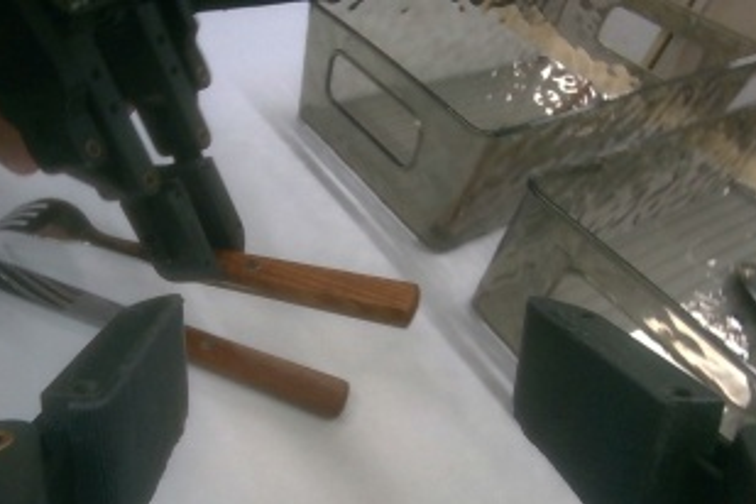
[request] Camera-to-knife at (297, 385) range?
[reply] 8.5 inches
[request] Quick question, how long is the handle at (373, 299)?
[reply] 2.8 inches
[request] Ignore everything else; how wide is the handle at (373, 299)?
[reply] 0.5 inches
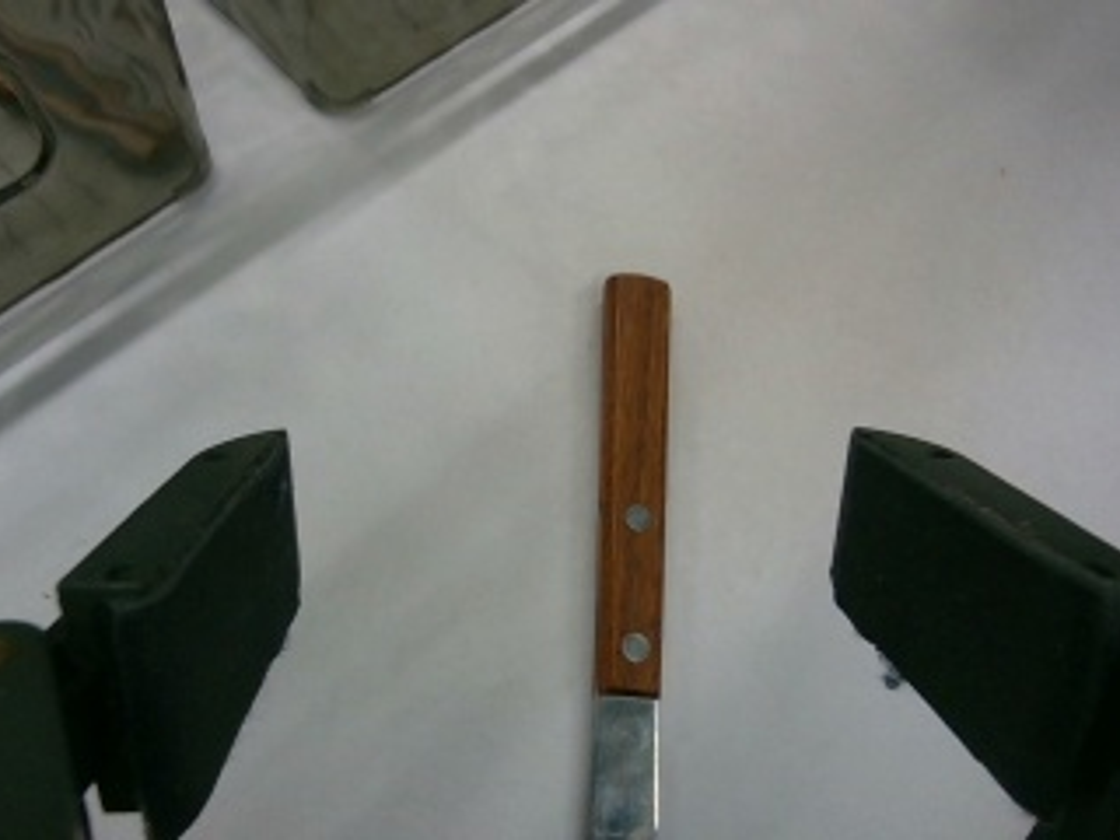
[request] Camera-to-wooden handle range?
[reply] 7.2 inches
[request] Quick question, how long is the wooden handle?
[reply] 3.7 inches
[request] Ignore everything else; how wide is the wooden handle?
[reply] 0.5 inches
